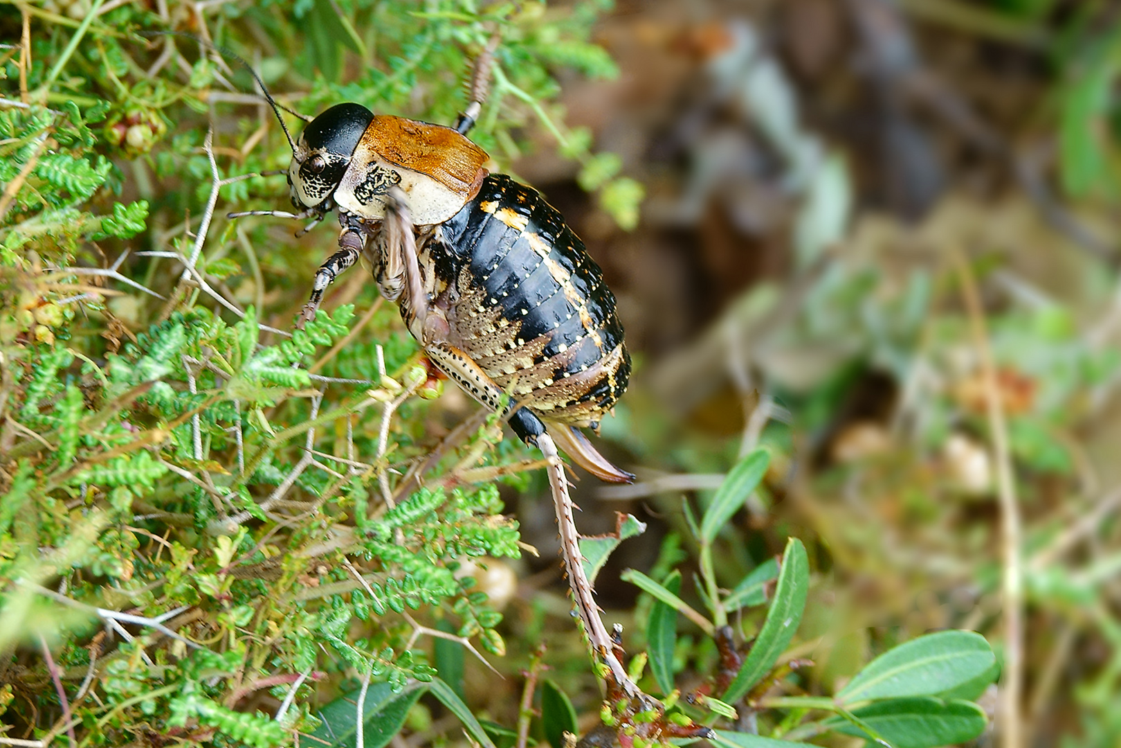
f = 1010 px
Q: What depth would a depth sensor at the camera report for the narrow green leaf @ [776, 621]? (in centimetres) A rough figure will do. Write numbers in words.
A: fourteen centimetres
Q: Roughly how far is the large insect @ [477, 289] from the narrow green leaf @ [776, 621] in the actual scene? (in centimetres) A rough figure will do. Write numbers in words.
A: six centimetres
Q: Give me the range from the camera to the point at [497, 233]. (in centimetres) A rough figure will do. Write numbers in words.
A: fifteen centimetres
